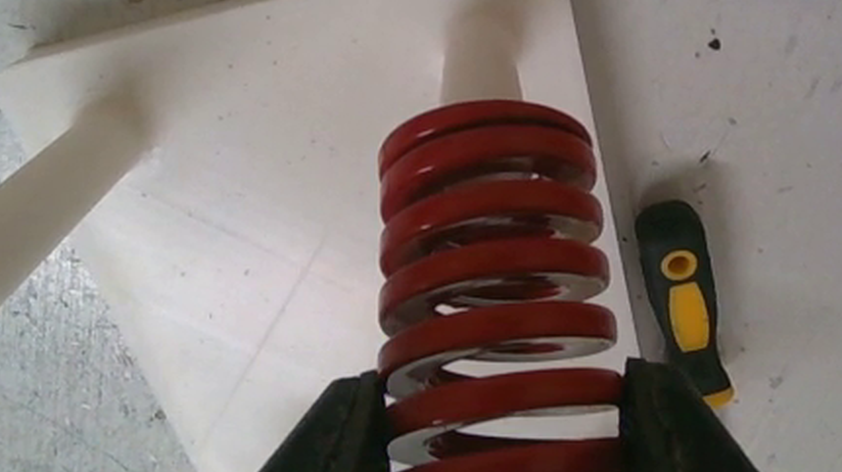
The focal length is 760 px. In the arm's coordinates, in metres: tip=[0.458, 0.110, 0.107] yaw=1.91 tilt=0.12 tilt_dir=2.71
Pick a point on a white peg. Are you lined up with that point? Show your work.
White peg: at (486, 59)
Going straight down, the gripper lands at: (493, 406)
Gap right in the picture ≈ 0.004 m
Gap up in the picture ≈ 0.028 m
Picture right, in the arm's axes = (cos(yaw), sin(yaw)) = (cos(1.91), sin(1.91)) = (-0.333, 0.943)
Picture up, in the arm's axes = (-sin(yaw), cos(yaw)) = (-0.943, -0.333)
Move = gap right × picture right + gap up × picture up = 0.004 × (-0.333, 0.943) + 0.028 × (-0.943, -0.333) = (-0.028, -0.006) m
New position = tip + move = (0.458, 0.110) + (-0.028, -0.006) = (0.430, 0.104) m
Length of the move = √((-0.028)² + (-0.006)²) = 0.029 m
Lined up (within 0.02 m)? 0.029 ≥ 0.02, so no
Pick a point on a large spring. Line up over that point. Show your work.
Large spring: at (488, 267)
Going straight down, the gripper lands at: (493, 406)
Gap right in the picture ≈ -0.001 m
Gap up in the picture ≈ 0.019 m
Picture right, in the arm's axes = (cos(yaw), sin(yaw)) = (cos(1.91), sin(1.91)) = (-0.333, 0.943)
Picture up, in the arm's axes = (-sin(yaw), cos(yaw)) = (-0.943, -0.333)
Move = gap right × picture right + gap up × picture up = -0.001 × (-0.333, 0.943) + 0.019 × (-0.943, -0.333) = (-0.018, -0.007) m
New position = tip + move = (0.458, 0.110) + (-0.018, -0.007) = (0.440, 0.103) m
Length of the move = √((-0.018)² + (-0.007)²) = 0.019 m
Lined up before moving (within 0.02 m)? 0.019 < 0.02, so yes
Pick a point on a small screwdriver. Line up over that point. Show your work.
Small screwdriver: at (686, 300)
Going straight down, the gripper lands at: (493, 406)
Gap right in the picture ≈ 0.051 m
Gap up in the picture ≈ -0.036 m, after correcting for the viewing angle (in raw pixels, the point is above the landing spot)
Picture right, in the arm's axes = (cos(yaw), sin(yaw)) = (cos(1.91), sin(1.91)) = (-0.333, 0.943)
Picture up, in the arm's axes = (-sin(yaw), cos(yaw)) = (-0.943, -0.333)
Move = gap right × picture right + gap up × picture up = 0.051 × (-0.333, 0.943) + (-0.036) × (-0.943, -0.333) = (0.017, 0.060) m
New position = tip + move = (0.458, 0.110) + (0.017, 0.060) = (0.475, 0.170) m
Length of the move = √(0.017² + 0.060²) = 0.062 m
Lined up before moving (within 0.02 m)? 0.062 ≥ 0.02, so no
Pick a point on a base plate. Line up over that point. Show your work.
Base plate: at (259, 245)
Going straight down, the gripper lands at: (493, 406)
Gap right in the picture ≈ -0.050 m
Gap up in the picture ≈ -0.023 m, after correcting for the viewing angle (in raw pixels, the point is above the landing spot)
Picture right, in the arm's axes = (cos(yaw), sin(yaw)) = (cos(1.91), sin(1.91)) = (-0.333, 0.943)
Picture up, in the arm's axes = (-sin(yaw), cos(yaw)) = (-0.943, -0.333)
Move = gap right × picture right + gap up × picture up = -0.050 × (-0.333, 0.943) + (-0.023) × (-0.943, -0.333) = (0.038, -0.039) m
New position = tip + move = (0.458, 0.110) + (0.038, -0.039) = (0.496, 0.071) m
Length of the move = √(0.038² + (-0.039)²) = 0.054 m
Lined up before moving (within 0.02 m)? 0.054 ≥ 0.02, so no
